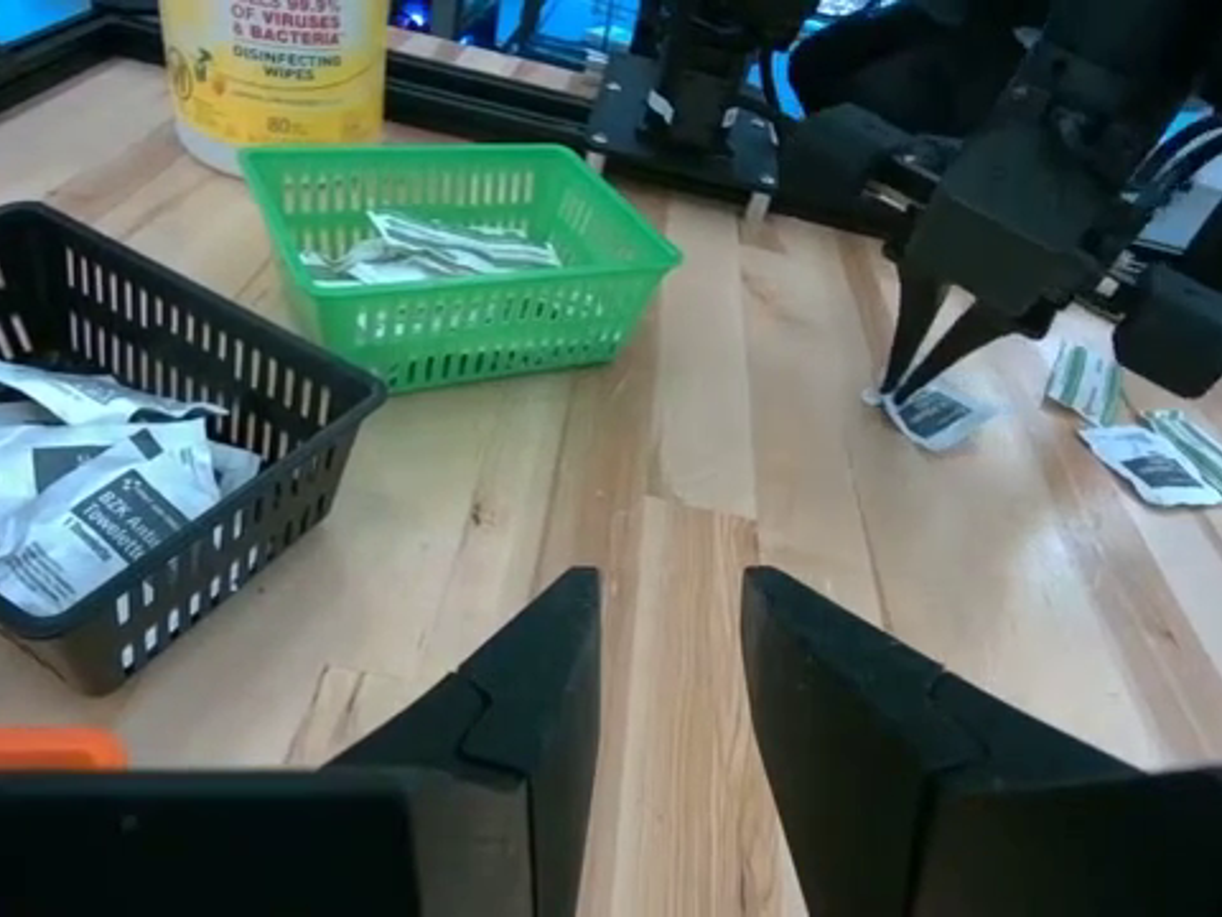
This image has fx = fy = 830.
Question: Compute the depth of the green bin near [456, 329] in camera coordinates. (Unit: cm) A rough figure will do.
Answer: 32 cm.

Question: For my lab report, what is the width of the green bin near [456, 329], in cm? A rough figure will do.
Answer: 15 cm.

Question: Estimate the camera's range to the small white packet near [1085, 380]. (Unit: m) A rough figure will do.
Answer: 0.46 m.

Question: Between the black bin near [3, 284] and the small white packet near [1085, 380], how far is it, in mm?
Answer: 507 mm.

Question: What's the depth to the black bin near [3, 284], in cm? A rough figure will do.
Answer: 28 cm.

